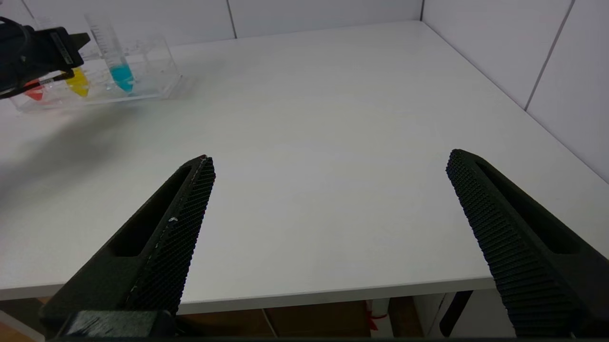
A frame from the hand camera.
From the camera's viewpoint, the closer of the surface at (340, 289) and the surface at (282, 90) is the surface at (340, 289).
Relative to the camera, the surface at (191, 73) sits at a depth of 61.2 cm.
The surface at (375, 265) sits 26.5 cm from the camera.
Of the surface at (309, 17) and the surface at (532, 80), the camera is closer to the surface at (532, 80).
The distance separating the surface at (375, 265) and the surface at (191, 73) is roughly 53.0 cm.
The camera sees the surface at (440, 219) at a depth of 29.5 cm.
